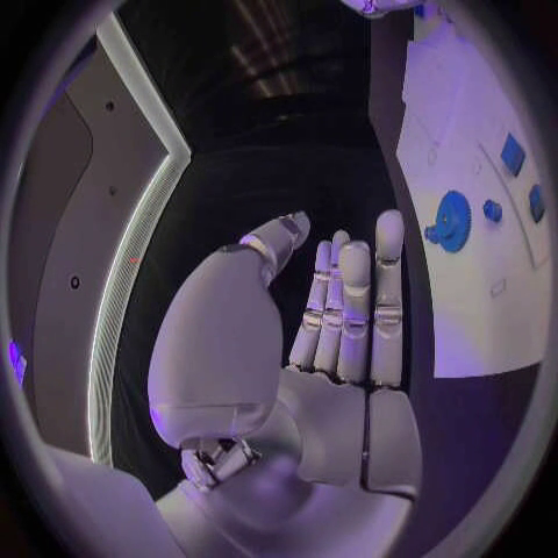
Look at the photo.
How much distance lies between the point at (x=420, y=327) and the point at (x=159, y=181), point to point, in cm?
175.7 cm
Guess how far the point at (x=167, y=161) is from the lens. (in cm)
109.8 cm
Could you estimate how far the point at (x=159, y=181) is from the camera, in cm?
106.5 cm
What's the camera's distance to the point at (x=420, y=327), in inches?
8.4 in
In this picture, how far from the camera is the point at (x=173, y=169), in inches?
44.8 in
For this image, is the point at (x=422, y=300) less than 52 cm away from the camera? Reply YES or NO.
YES
